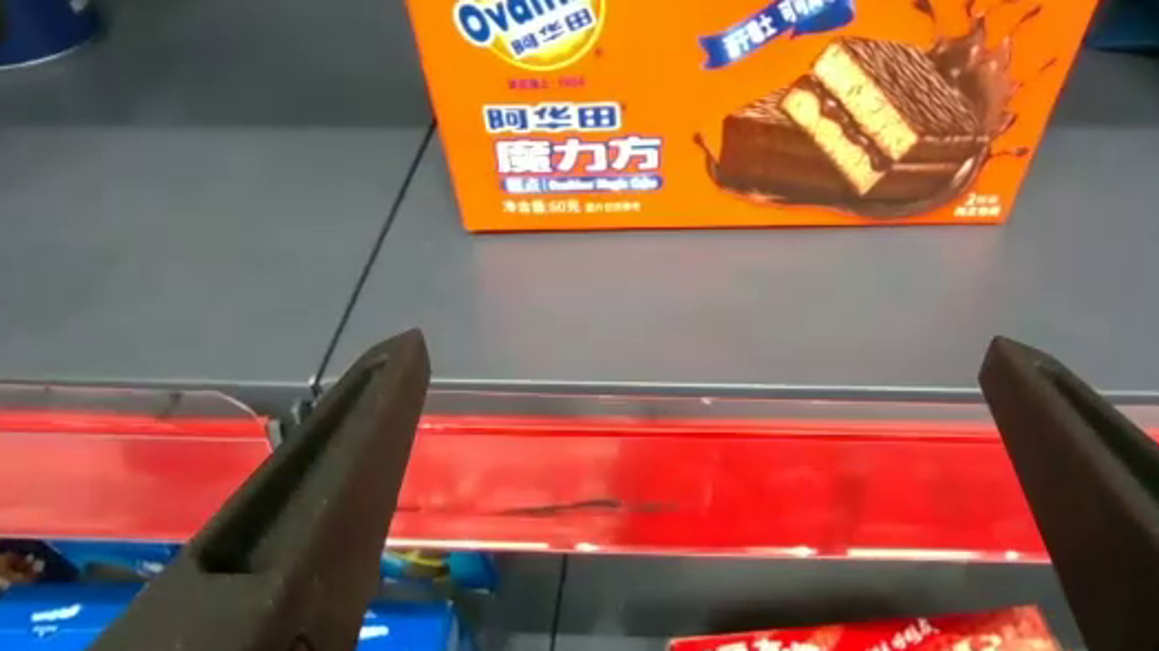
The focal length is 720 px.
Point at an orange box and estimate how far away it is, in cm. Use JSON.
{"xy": [751, 93], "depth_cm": 21.8}
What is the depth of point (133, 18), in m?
0.37
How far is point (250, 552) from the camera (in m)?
0.08
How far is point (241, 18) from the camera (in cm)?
36.5
